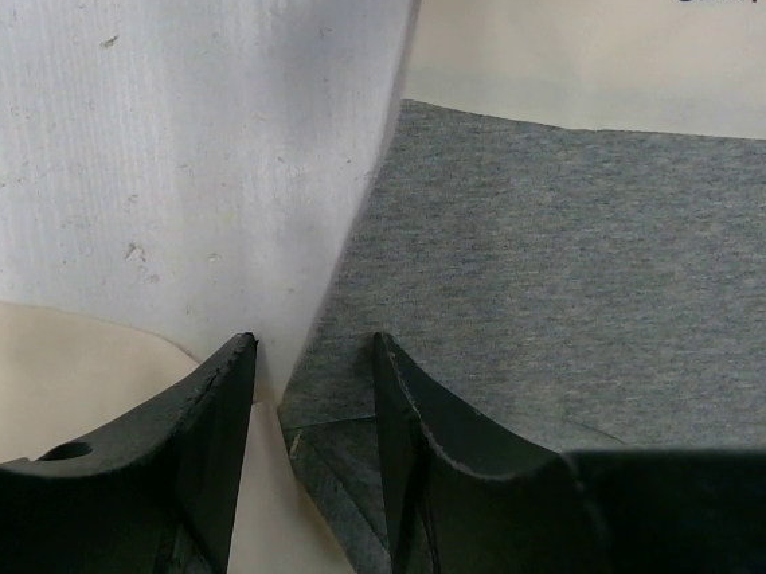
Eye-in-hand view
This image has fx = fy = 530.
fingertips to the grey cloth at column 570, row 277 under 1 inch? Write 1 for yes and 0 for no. 0
